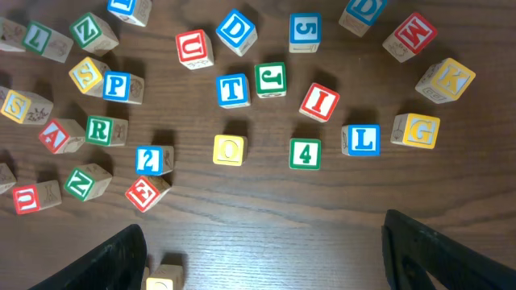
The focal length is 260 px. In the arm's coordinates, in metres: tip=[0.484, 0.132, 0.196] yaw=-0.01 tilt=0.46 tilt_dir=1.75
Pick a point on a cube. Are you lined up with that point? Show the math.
Cube: at (237, 33)
Where the gripper would land: (273, 178)
Gap right in the image ≈ -0.036 m
Gap up in the image ≈ 0.151 m
Image right, in the arm's axes = (cos(yaw), sin(yaw)) = (cos(-0.01), sin(-0.01)) = (1.000, -0.010)
Image up, in the arm's axes = (-sin(yaw), cos(yaw)) = (0.010, 1.000)
Move = gap right × image right + gap up × image up = -0.036 × (1.000, -0.010) + 0.151 × (0.010, 1.000) = (-0.034, 0.151) m
Target = tip + move = (0.484, 0.132) + (-0.034, 0.151) = (0.450, 0.283) m
Distance to move = √((-0.034)² + 0.151²) = 0.155 m
Lined up (within 0.02 m)? 0.155 ≥ 0.02, so no
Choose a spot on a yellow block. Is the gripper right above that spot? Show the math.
Yellow block: at (230, 144)
Where the gripper would land: (273, 178)
Gap right in the image ≈ -0.043 m
Gap up in the image ≈ 0.038 m
Image right, in the arm's axes = (cos(yaw), sin(yaw)) = (cos(-0.01), sin(-0.01)) = (1.000, -0.010)
Image up, in the arm's axes = (-sin(yaw), cos(yaw)) = (0.010, 1.000)
Move = gap right × image right + gap up × image up = -0.043 × (1.000, -0.010) + 0.038 × (0.010, 1.000) = (-0.043, 0.038) m
Target = tip + move = (0.484, 0.132) + (-0.043, 0.038) = (0.441, 0.170) m
Distance to move = √((-0.043)² + 0.038²) = 0.057 m
Lined up (within 0.02 m)? 0.057 ≥ 0.02, so no
